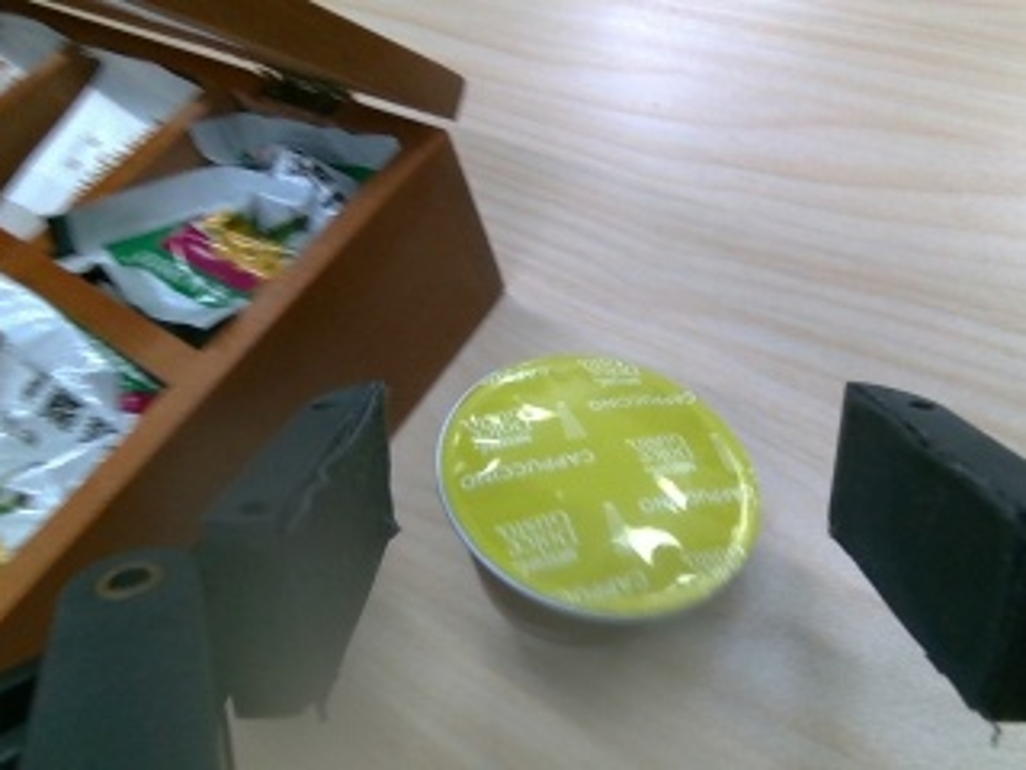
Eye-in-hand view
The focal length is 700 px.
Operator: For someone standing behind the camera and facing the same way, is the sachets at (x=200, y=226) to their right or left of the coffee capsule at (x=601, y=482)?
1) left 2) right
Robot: 1
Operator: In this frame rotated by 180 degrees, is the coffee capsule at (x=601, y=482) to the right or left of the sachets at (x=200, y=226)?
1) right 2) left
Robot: 2
